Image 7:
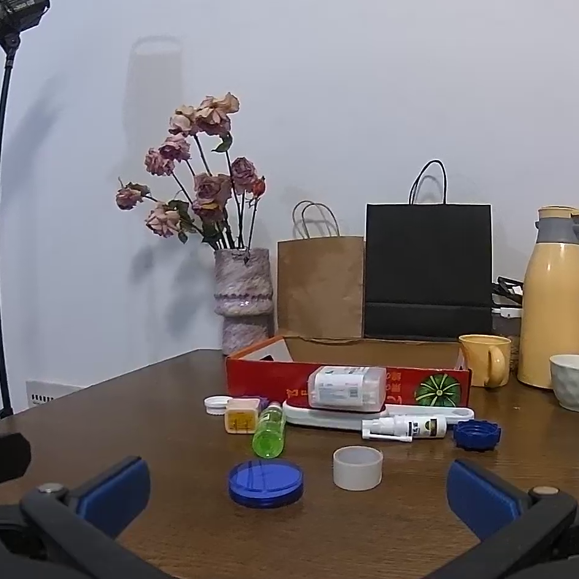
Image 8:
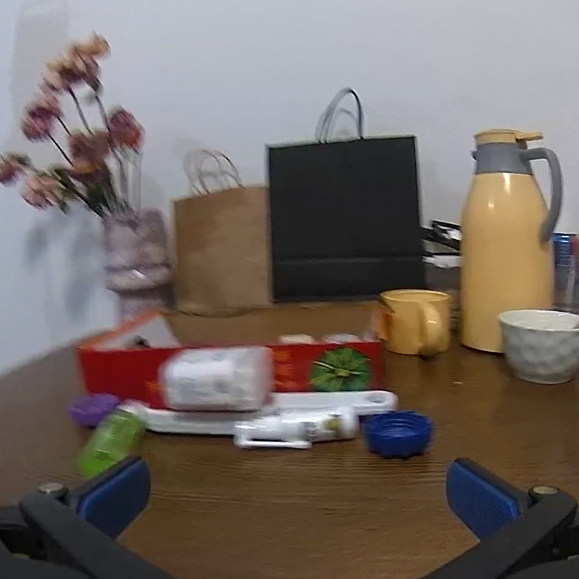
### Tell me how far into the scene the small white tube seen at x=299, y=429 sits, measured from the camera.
36.6 centimeters.

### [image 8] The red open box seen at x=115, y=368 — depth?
45.4 centimeters.

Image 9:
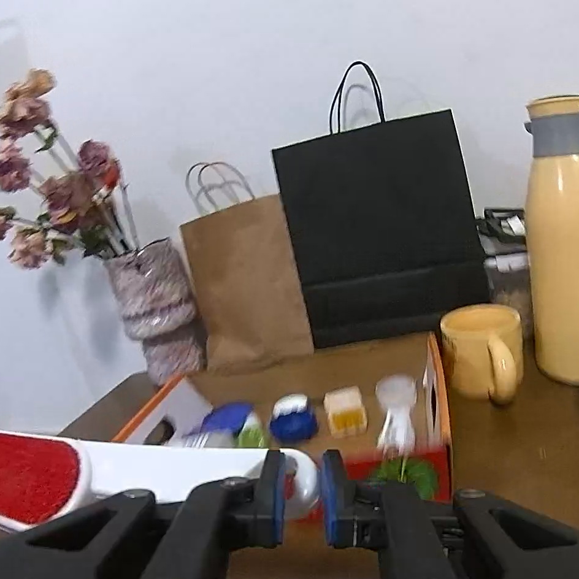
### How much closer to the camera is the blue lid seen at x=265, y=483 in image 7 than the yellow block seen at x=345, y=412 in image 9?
9.7 centimeters.

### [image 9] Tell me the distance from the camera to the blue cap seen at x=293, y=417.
50.5 centimeters.

